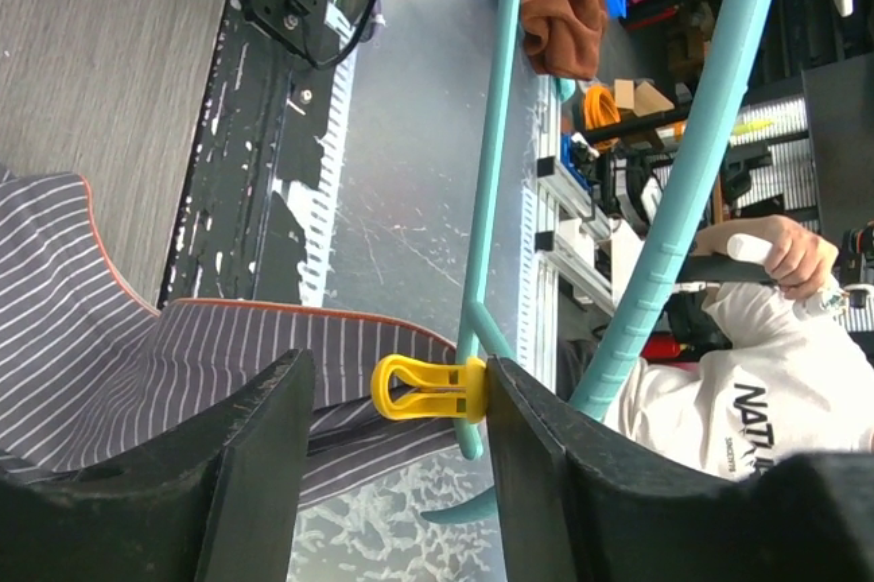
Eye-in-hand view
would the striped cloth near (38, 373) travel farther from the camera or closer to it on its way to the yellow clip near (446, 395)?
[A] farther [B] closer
B
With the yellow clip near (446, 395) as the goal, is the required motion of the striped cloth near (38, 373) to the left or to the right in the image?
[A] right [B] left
A
